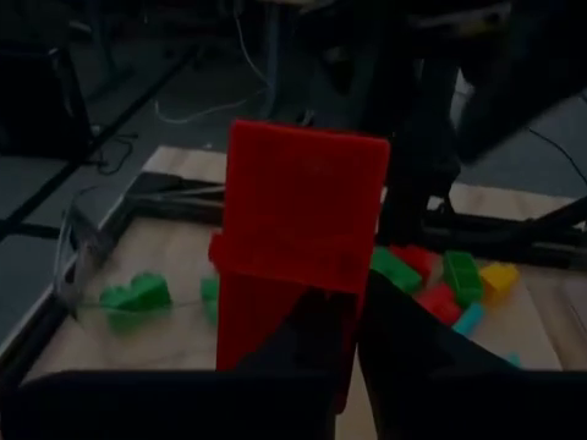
camera depth of the point at (586, 169): 2316mm.
camera range to the point at (151, 137): 2366mm.
farther one between the point at (98, 66) and the point at (34, 344): The point at (98, 66).
dist the point at (586, 169) to the point at (478, 335): 2509mm.
